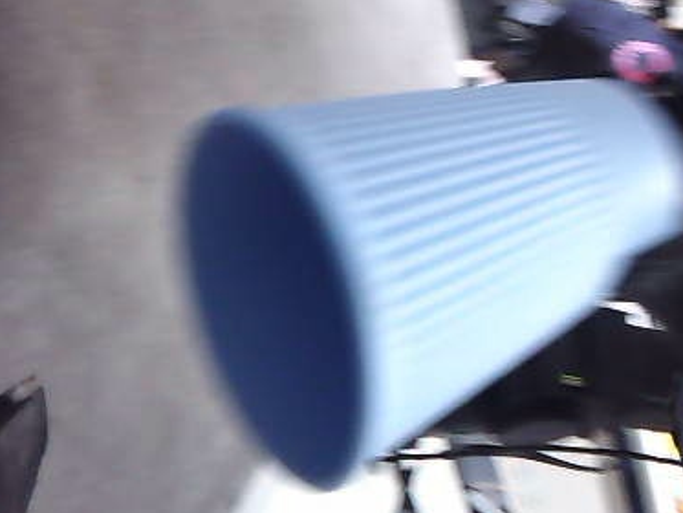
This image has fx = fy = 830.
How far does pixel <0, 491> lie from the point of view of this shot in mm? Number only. 112
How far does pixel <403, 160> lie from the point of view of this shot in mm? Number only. 144
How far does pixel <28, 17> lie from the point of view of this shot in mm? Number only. 289
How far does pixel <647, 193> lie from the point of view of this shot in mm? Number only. 191
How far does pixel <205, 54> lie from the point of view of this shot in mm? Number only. 392
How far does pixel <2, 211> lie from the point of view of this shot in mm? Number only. 269
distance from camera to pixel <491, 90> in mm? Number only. 180
